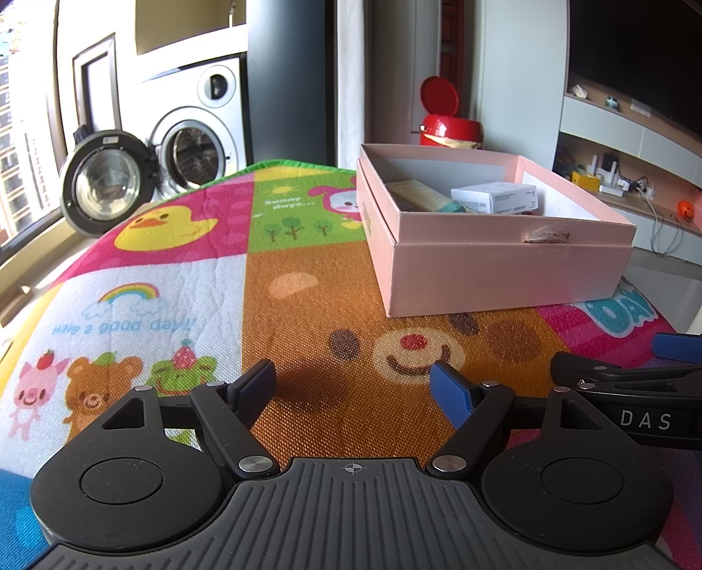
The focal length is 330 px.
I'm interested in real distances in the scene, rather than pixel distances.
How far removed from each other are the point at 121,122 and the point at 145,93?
0.28m

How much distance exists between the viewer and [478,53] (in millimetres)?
1187

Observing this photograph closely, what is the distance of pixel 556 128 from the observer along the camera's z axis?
4.146 feet

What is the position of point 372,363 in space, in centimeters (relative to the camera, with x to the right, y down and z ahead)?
(1.1, 4.0, 17.1)

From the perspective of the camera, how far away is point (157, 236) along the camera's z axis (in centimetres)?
29.4

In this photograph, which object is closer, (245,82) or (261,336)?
(261,336)

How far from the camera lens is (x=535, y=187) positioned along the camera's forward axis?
287 millimetres

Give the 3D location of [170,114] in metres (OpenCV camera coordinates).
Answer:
(-0.797, -0.762, 1.127)

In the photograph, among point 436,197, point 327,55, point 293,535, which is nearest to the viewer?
point 293,535

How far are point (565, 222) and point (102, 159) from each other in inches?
64.57

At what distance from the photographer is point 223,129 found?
3.773ft

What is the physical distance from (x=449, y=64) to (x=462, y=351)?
5.634 ft

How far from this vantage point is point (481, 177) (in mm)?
345

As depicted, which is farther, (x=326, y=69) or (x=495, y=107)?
(x=495, y=107)

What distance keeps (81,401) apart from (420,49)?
1.50 metres

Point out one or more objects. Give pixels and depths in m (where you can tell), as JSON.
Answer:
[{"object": "open door", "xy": [108, 181], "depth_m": 1.177}, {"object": "teal cap", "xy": [450, 208]}, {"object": "colourful play mat", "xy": [175, 272], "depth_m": 0.244}, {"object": "pink cardboard box", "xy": [505, 272], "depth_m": 0.186}, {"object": "white carton", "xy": [495, 197], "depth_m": 0.275}]

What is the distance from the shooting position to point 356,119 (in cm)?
107.7

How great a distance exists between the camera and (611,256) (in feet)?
0.61
